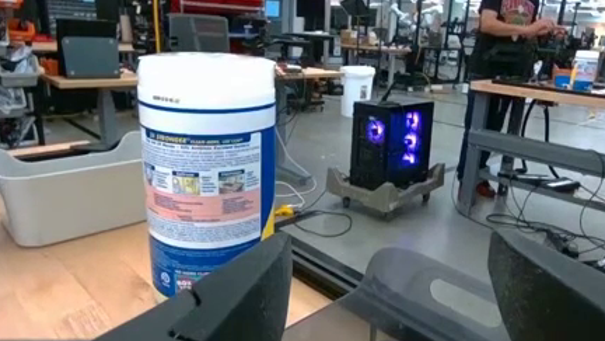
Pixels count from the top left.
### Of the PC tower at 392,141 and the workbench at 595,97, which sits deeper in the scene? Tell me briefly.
the PC tower

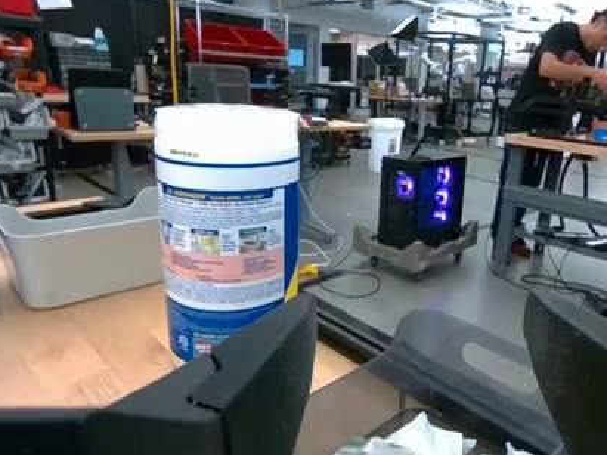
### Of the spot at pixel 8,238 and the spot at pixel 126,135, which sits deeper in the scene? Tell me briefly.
the spot at pixel 126,135

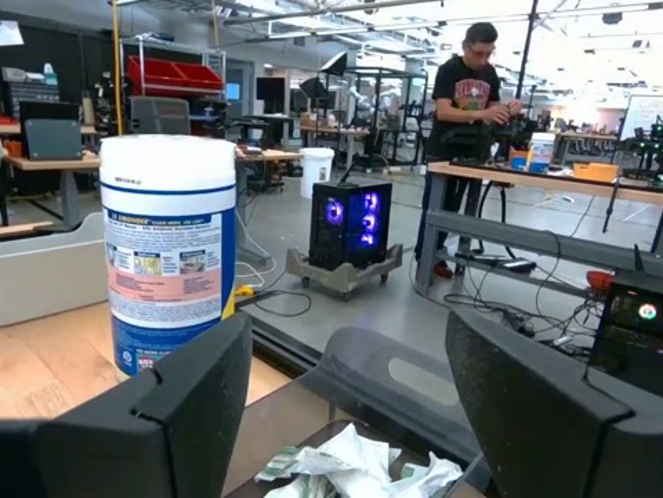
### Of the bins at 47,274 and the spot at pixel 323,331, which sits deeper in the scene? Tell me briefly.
the spot at pixel 323,331

